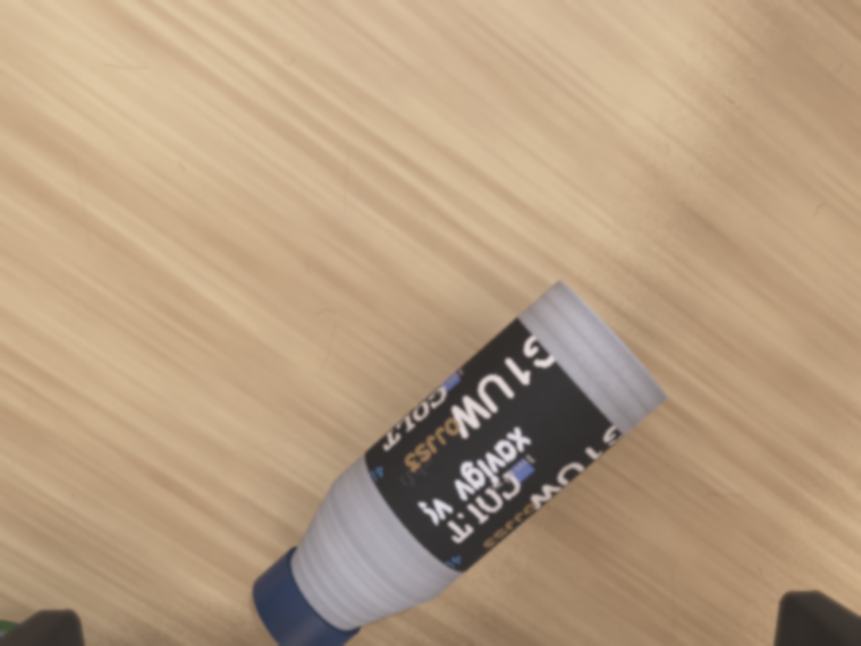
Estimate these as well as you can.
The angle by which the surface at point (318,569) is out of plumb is 48°.
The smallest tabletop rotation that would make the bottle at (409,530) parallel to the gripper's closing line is 41°.
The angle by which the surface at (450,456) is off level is 32°.
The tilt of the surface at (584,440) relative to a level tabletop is 24°.
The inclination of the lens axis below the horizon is 78°.
